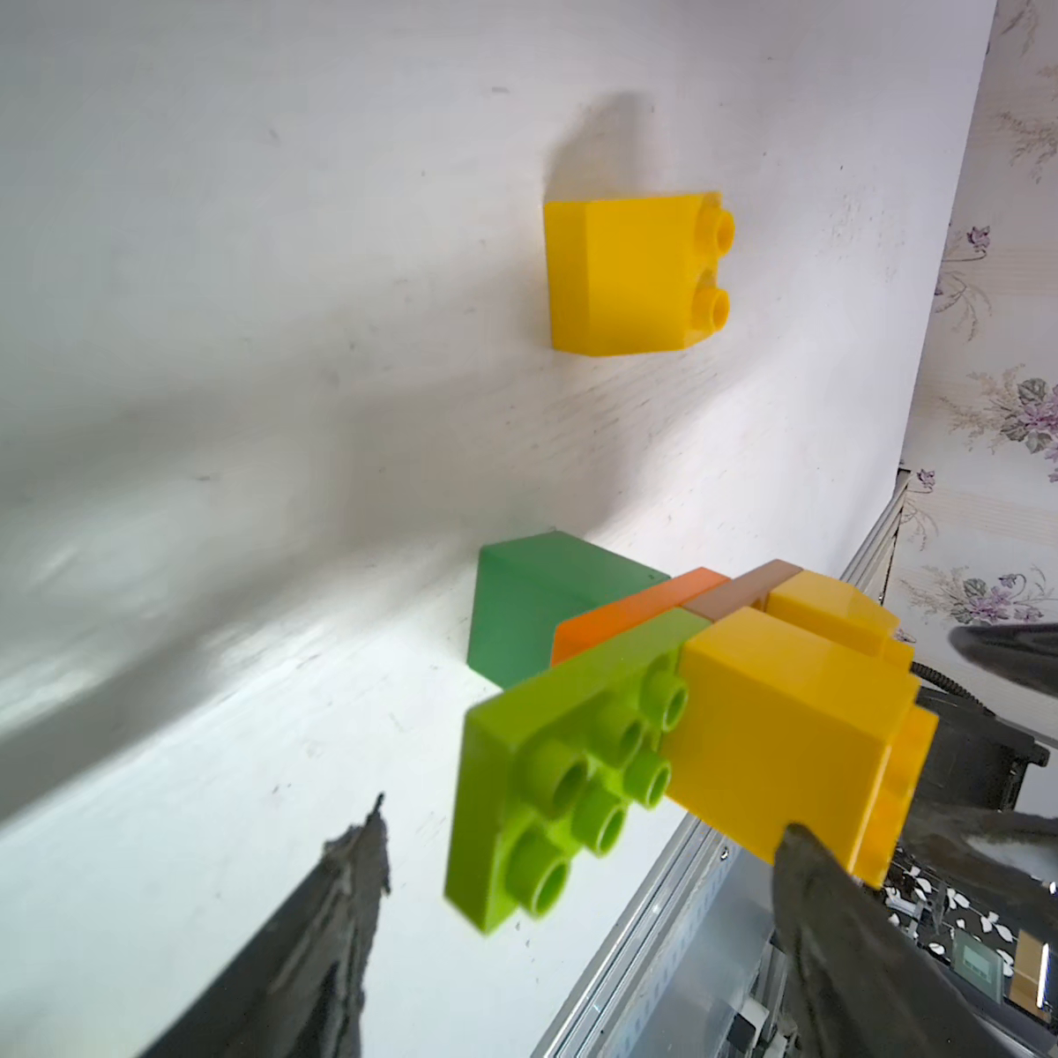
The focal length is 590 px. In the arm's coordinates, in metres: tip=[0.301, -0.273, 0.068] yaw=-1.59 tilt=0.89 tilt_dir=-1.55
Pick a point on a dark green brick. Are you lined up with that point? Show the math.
Dark green brick: pixel (537, 596)
Spot straight below the gripper: (575, 853)
Offset right in the picture ~ 0.038 m, after correcting for the viewing angle (in raw pixels, the point is left of the landing spot)
Offset up in the picture ~ 0.011 m
Picture right, in the arm's axes = (cos(yaw), sin(yaw)) = (cos(-1.59), sin(-1.59)) = (-0.019, -1.000)
Picture up, in the arm's axes = (-sin(yaw), cos(yaw)) = (1.000, -0.019)
Move = offset right * picture right + offset up * picture up = 0.038 * (-0.019, -1.000) + 0.011 * (1.000, -0.019) = (0.010, -0.038) m
Target = tip + move = (0.301, -0.273) + (0.010, -0.038) = (0.311, -0.311) m
Length of the move = sqrt(0.010**2 + (-0.038)**2) = 0.039 m
Lined up (within 0.02 m)? 0.039 >= 0.02, so no
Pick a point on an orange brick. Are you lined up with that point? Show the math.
Orange brick: pixel (630, 610)
Spot straight below the gripper: (575, 853)
Offset right in the picture ~ 0.042 m
Offset up in the picture ~ 0.014 m
Picture right, in the arm's axes = (cos(yaw), sin(yaw)) = (cos(-1.59), sin(-1.59)) = (-0.019, -1.000)
Picture up, in the arm's axes = (-sin(yaw), cos(yaw)) = (1.000, -0.019)
Move = offset right * picture right + offset up * picture up = 0.042 * (-0.019, -1.000) + 0.014 * (1.000, -0.019) = (0.013, -0.042) m
Target = tip + move = (0.301, -0.273) + (0.013, -0.042) = (0.314, -0.315) m
Length of the move = sqrt(0.013**2 + (-0.042)**2) = 0.044 m
Lined up (within 0.02 m)? 0.044 >= 0.02, so no
